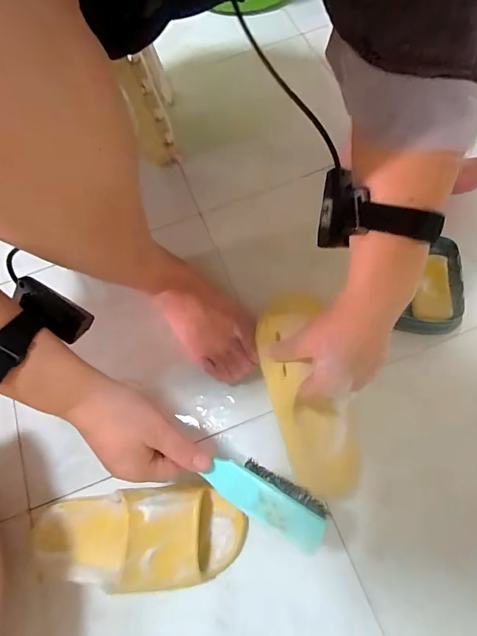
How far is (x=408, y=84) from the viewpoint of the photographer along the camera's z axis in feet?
0.765

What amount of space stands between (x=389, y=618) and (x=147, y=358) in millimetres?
398

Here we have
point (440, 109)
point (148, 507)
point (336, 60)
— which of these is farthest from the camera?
point (148, 507)

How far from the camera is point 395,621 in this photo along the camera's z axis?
0.356 metres

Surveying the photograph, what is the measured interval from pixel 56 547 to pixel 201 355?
0.262 meters

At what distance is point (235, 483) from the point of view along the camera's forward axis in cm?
31.0

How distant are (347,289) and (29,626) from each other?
467 millimetres

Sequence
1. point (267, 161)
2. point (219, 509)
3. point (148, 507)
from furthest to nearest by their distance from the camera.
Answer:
point (267, 161)
point (219, 509)
point (148, 507)

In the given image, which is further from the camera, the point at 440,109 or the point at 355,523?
the point at 355,523

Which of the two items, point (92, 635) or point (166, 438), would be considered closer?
point (166, 438)

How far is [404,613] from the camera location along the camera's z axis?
0.361m

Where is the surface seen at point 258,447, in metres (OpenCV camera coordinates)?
(0.025, 0.170, 0.465)

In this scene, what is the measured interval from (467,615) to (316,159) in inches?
24.45

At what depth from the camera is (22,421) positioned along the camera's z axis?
46.6 cm

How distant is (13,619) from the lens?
358mm

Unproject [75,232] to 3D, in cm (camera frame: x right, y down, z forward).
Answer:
(-10.5, -5.4, 23.4)

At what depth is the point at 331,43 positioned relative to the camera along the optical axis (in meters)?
0.300

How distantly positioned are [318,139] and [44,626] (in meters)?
0.740

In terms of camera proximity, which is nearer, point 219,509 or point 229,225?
point 219,509

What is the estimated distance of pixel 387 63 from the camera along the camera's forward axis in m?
0.245

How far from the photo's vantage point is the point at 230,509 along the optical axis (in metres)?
0.394

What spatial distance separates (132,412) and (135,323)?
0.758 ft

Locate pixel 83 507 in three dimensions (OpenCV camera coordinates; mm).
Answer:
(-174, 212, 398)
